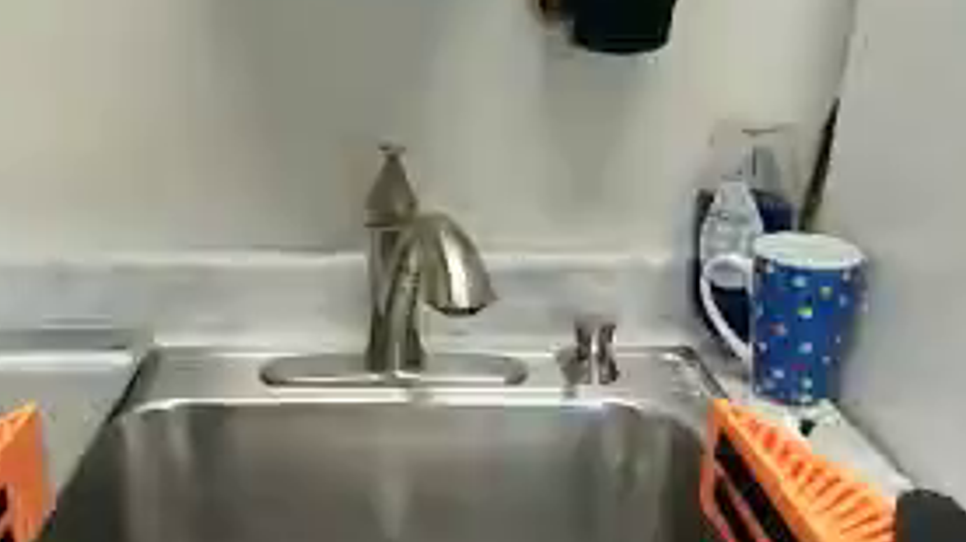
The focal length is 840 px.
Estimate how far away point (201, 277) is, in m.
0.892
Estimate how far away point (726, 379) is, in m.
0.809
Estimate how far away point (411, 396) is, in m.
0.793
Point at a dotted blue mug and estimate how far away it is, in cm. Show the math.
Position in the image: (806, 274)
Edge pixels: (774, 399), (793, 232)
Size in pixels = sqrt((793 - 774)^2 + (399 - 232)^2) = 168 px
True size: about 15.2 cm
Distance from the camera = focal length * true size / size in pixels = 840 * 15.2 / 168 = 76.0 cm
